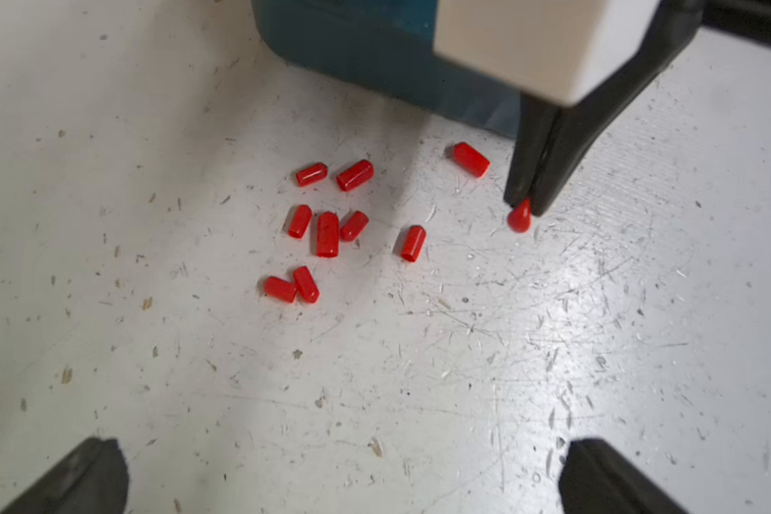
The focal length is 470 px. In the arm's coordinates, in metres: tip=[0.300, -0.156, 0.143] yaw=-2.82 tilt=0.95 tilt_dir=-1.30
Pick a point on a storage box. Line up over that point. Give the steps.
Storage box: pixel (353, 62)
Where the gripper would land: (326, 454)
Error right in the picture ~ 0.014 m
Error up in the picture ~ 0.196 m
Picture right, in the arm's axes = (cos(yaw), sin(yaw)) = (cos(-2.82), sin(-2.82)) = (-0.949, -0.316)
Picture up, in the arm's axes = (-sin(yaw), cos(yaw)) = (0.316, -0.949)
Move = error right * picture right + error up * picture up = 0.014 * (-0.949, -0.316) + 0.196 * (0.316, -0.949) = (0.049, -0.190) m
New position = tip + move = (0.300, -0.156) + (0.049, -0.190) = (0.349, -0.346) m
Length of the move = sqrt(0.049**2 + (-0.190)**2) = 0.196 m
Lined up before moving (within 0.02 m)? 0.196 >= 0.02, so no
